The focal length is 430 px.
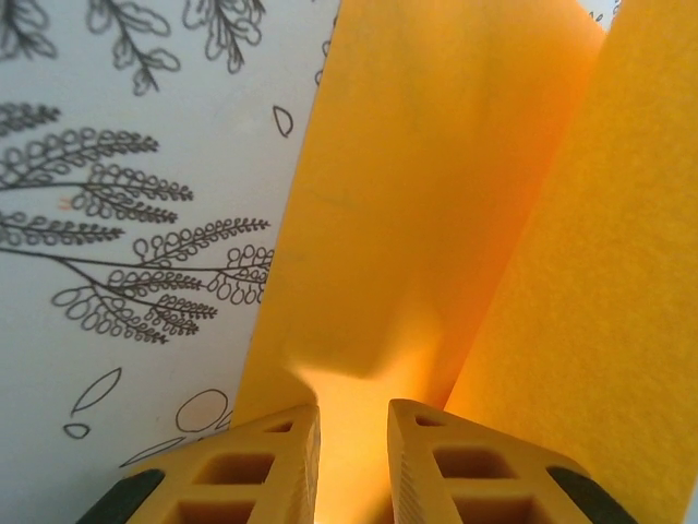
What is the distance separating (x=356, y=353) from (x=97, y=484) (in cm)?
5.0

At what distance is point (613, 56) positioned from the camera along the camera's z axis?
7.0 cm

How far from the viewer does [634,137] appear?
0.064m

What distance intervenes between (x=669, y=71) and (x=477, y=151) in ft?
0.102

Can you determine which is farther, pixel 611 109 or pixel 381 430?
pixel 381 430

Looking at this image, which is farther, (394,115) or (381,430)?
(381,430)

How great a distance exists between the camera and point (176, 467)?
0.065 metres

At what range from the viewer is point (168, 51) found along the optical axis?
4.3 cm

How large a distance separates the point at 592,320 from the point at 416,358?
50 millimetres

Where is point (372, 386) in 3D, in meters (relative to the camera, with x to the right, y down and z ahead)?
(0.007, 0.030, 0.102)

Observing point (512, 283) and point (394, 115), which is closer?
point (394, 115)

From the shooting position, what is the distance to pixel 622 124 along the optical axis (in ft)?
0.219

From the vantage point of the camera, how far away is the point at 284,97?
0.177 feet

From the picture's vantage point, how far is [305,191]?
63 millimetres

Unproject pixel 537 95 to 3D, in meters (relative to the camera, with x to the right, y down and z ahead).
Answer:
(0.039, -0.034, 0.087)

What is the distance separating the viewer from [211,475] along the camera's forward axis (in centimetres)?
7.0

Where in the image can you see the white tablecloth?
(142, 131)

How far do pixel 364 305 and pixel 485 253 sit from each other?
0.125ft
